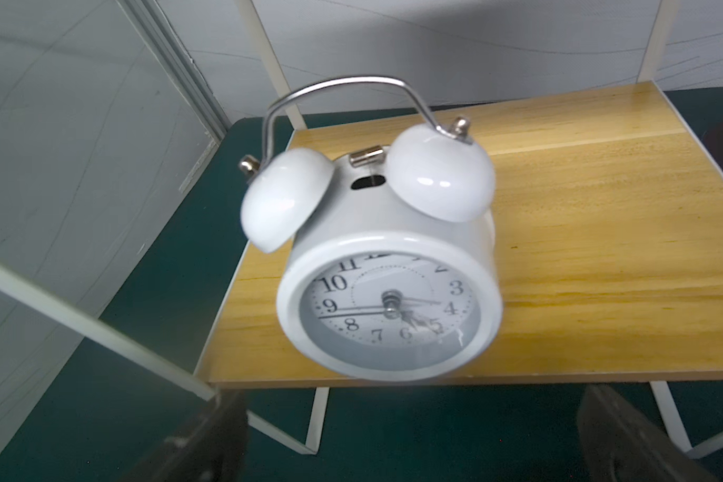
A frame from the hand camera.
(1) If a level laser beam moves upward across the image from its bottom, which of the thin metal handle at pixel x=457, y=132 or the round white twin-bell alarm clock at pixel x=387, y=294 does it cross first?
Solution: the round white twin-bell alarm clock
(2) Measuring distance in pixels from the image's bottom edge, which of the thin metal handle at pixel x=457, y=132 or the round white twin-bell alarm clock at pixel x=387, y=294 is closer?
Solution: the round white twin-bell alarm clock
